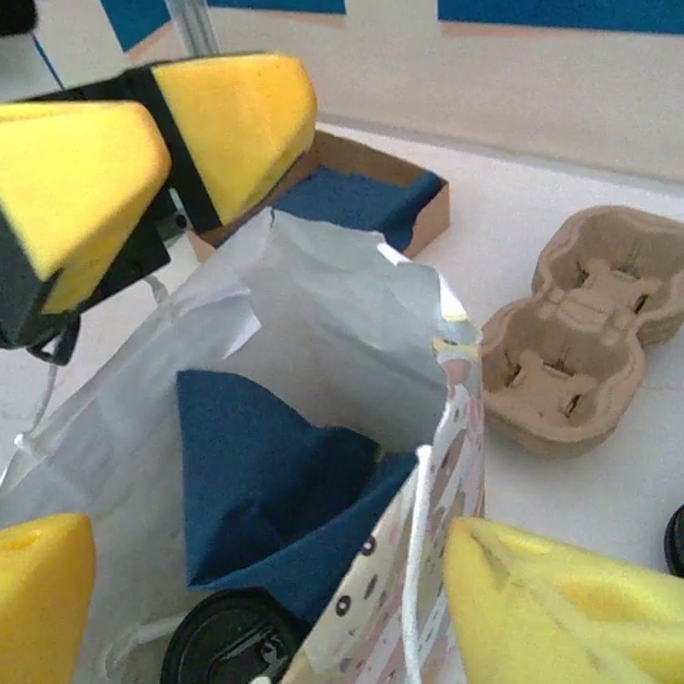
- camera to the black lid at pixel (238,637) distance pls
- 275 mm.
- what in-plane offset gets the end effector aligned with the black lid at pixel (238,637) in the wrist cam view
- 14 mm left; 182 mm down.
